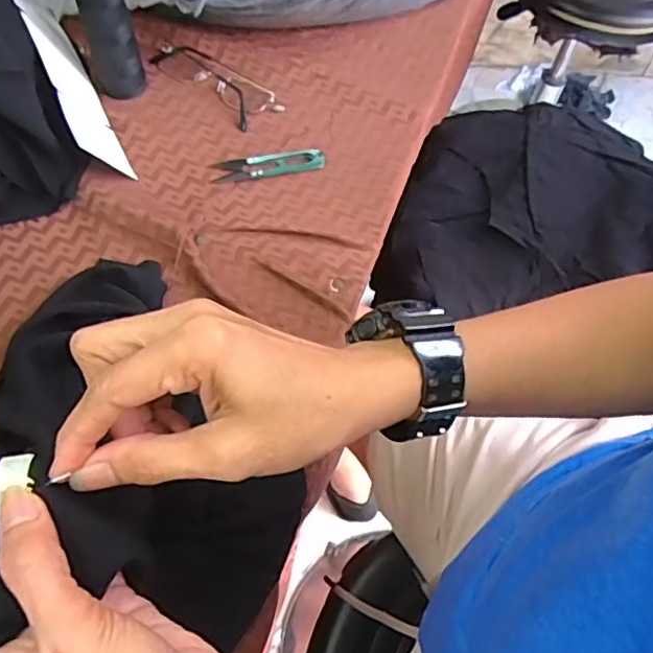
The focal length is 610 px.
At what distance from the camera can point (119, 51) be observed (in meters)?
0.528

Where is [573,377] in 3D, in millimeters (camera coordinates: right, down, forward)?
(125, 26, 308)

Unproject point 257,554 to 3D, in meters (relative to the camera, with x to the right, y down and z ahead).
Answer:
(-0.044, 0.146, 0.391)

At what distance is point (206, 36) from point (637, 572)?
577 millimetres

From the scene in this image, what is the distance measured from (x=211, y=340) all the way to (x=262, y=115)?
1.275 ft

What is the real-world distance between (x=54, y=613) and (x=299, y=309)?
0.980 ft

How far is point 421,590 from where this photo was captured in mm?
543

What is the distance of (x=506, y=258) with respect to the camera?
0.660 meters

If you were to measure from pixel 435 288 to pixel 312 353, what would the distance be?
1.327 ft

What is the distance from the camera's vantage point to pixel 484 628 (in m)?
0.356

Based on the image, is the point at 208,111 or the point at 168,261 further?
the point at 208,111

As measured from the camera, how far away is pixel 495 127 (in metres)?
0.763

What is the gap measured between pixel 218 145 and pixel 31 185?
0.529 feet

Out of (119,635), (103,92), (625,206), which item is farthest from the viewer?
(625,206)

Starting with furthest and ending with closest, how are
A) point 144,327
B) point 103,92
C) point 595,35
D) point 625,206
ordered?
point 595,35
point 625,206
point 103,92
point 144,327

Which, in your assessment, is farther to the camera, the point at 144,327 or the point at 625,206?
the point at 625,206

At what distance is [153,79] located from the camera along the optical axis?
58.0cm

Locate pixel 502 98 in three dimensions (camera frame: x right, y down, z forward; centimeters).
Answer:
(42.5, -55.2, 145.9)

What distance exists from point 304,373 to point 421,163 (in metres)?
0.544

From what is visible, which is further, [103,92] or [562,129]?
[562,129]

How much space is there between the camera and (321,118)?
572mm

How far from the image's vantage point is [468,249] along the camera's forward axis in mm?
674

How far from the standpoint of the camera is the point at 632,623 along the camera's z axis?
263 millimetres
